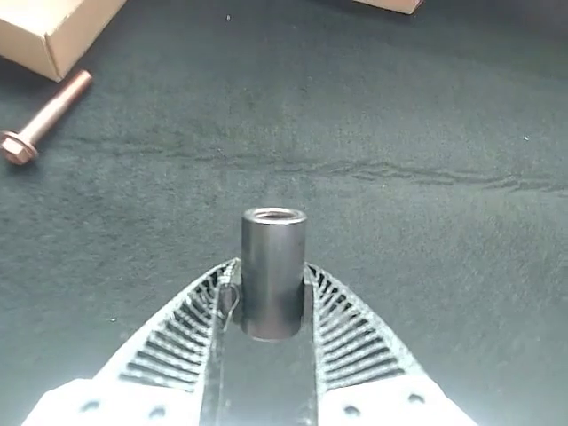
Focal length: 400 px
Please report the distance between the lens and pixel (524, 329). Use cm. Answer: 30.2
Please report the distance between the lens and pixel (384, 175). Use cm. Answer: 32.0
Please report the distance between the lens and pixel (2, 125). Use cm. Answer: 24.3
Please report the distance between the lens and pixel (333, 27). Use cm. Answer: 37.2
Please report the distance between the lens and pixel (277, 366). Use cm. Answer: 23.7
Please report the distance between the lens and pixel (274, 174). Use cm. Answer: 28.9
